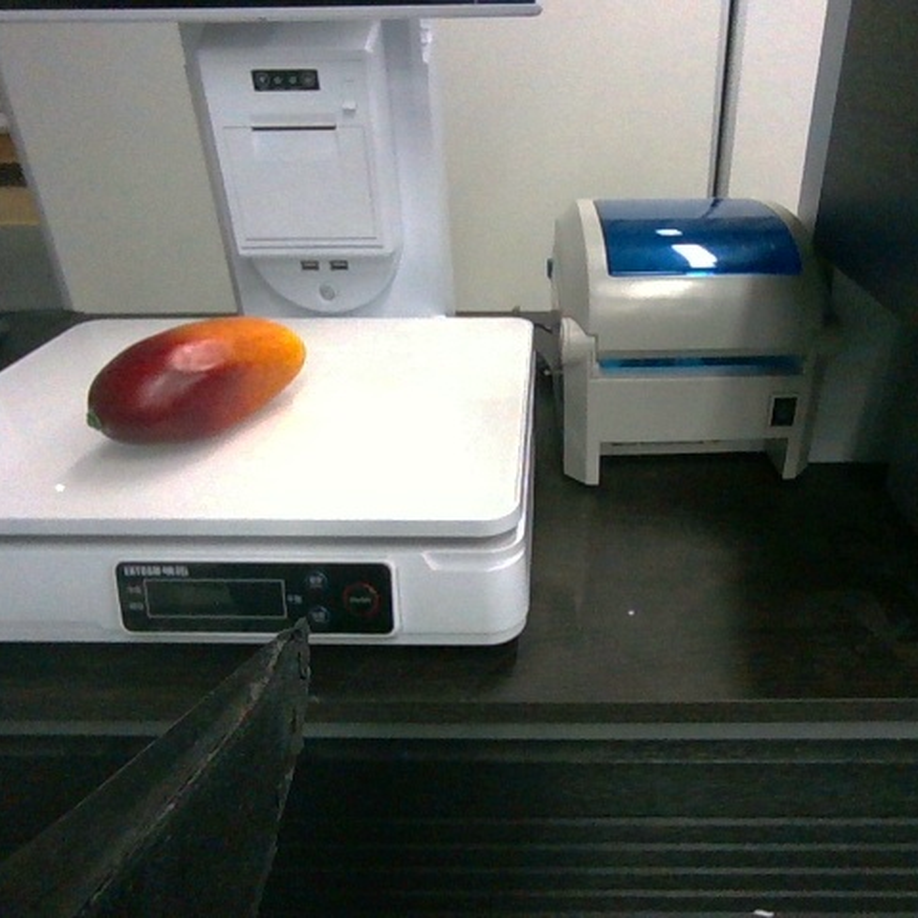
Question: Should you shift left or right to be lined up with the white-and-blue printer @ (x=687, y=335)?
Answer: Right

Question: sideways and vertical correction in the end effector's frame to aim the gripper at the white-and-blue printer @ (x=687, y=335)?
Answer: Right 7.6cm, down 10.0cm

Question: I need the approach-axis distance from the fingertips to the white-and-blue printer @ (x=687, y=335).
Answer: Around 39.4cm

